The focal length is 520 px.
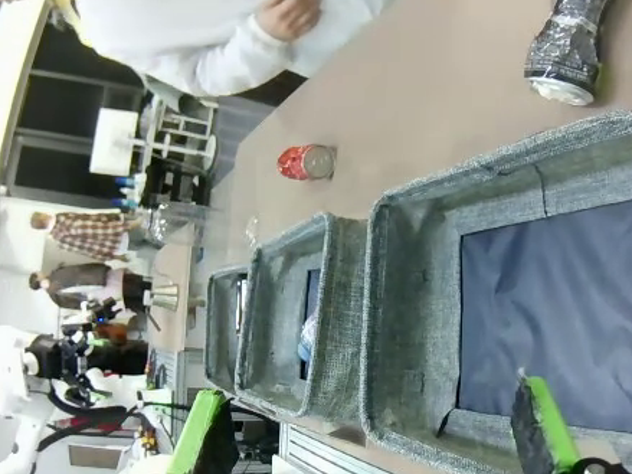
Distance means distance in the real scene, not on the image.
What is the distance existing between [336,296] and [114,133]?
16.170 feet

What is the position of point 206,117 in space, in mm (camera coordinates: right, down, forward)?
(-1139, -1234, 5233)

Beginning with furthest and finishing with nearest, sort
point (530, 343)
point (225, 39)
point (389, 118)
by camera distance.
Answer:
point (225, 39)
point (389, 118)
point (530, 343)

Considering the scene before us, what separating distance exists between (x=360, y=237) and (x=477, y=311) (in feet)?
0.514

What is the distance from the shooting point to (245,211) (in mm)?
1138

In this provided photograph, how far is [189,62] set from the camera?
2.849 feet

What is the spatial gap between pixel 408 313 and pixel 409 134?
221mm

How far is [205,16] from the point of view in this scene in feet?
2.569

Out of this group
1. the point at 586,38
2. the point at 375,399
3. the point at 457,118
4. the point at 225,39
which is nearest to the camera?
the point at 586,38

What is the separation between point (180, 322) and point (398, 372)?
2025 millimetres

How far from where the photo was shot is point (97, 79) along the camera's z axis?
212.63 inches

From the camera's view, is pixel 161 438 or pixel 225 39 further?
pixel 161 438

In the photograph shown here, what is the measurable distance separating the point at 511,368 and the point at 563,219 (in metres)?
0.128

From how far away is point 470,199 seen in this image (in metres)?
0.441

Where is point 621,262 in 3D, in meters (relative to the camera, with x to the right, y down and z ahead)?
(0.209, 0.017, 0.315)

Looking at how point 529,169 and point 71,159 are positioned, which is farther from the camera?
point 71,159

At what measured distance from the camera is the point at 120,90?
551.8 cm

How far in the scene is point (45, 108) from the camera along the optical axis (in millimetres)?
5218

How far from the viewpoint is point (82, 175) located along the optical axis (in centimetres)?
538.3

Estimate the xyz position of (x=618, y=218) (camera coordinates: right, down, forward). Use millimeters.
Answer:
(209, -15, 320)

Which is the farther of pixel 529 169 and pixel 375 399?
pixel 375 399

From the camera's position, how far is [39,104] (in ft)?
17.014

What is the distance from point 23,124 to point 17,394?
532.5 centimetres
